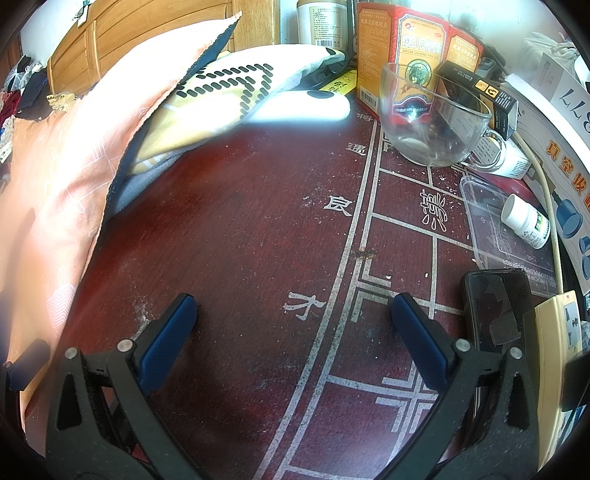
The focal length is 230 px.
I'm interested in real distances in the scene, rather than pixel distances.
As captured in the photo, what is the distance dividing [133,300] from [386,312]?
0.158 metres

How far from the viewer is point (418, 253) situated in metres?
0.140

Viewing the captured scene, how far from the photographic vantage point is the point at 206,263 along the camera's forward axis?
13.5cm

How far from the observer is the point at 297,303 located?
0.400 ft

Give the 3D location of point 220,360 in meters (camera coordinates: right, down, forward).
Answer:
(-0.038, 0.065, 0.103)

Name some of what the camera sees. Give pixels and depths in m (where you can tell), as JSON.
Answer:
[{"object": "yellow cloth", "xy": [207, 107]}, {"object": "dark red table", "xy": [240, 259], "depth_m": 0.137}]

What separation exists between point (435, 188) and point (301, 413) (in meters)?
0.206

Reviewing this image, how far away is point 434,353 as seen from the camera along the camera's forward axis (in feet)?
0.219

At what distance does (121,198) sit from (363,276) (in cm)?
20.1

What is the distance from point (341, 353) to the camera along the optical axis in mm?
105

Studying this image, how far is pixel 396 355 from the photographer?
0.102 meters

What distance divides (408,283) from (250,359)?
103 mm

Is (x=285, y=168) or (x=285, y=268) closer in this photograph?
(x=285, y=268)

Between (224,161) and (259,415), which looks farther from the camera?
(224,161)

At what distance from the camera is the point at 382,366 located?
0.326 ft

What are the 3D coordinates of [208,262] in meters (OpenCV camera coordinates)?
(-0.052, 0.016, 0.135)

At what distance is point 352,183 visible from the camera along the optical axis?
0.582 feet

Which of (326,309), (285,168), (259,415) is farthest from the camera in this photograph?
(285,168)
